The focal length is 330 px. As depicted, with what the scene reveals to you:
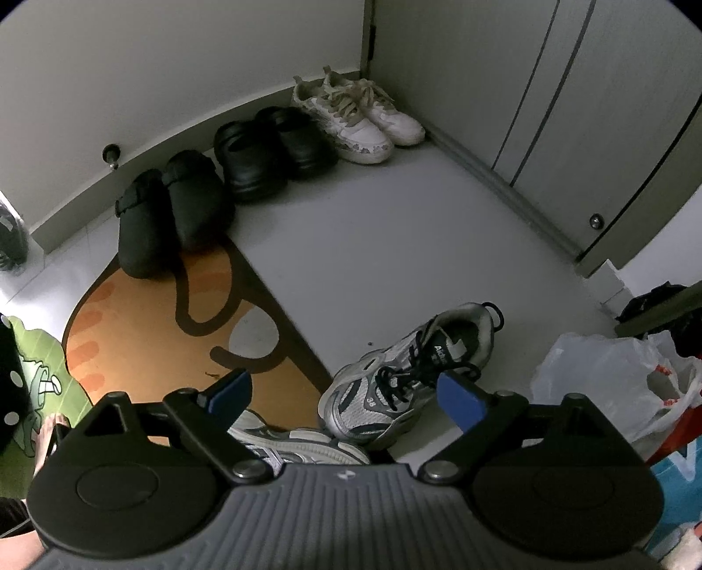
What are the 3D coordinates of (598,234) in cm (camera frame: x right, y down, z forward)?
(45.9, -11.9, 46.8)

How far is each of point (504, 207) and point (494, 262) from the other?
15.5 centimetres

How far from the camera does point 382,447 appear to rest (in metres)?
0.375

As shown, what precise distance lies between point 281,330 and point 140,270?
0.253 m

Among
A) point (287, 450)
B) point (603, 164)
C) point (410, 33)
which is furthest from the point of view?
point (410, 33)

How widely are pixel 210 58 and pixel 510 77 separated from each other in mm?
576

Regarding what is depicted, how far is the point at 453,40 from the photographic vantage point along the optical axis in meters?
0.470

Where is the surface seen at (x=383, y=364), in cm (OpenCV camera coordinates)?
(3.7, 7.6, 36.6)

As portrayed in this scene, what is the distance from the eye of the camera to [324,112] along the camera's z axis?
0.588 meters

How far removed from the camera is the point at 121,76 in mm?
375

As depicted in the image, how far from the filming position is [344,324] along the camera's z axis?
1.531 feet

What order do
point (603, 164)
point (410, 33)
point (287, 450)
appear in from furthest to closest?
point (410, 33) → point (603, 164) → point (287, 450)

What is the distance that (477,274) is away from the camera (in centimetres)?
52.3

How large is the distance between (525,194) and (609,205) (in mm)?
190

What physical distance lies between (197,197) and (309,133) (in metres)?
0.243

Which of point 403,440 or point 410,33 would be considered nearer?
point 403,440

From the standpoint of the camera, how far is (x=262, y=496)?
0.048 metres

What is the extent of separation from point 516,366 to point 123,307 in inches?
25.46

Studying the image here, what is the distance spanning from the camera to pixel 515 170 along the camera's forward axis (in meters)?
0.562

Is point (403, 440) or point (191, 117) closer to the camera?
point (403, 440)

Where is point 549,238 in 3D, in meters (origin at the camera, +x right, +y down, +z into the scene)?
(0.398, -0.119, 0.560)

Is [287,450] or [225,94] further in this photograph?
[225,94]

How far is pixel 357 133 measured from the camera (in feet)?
1.951
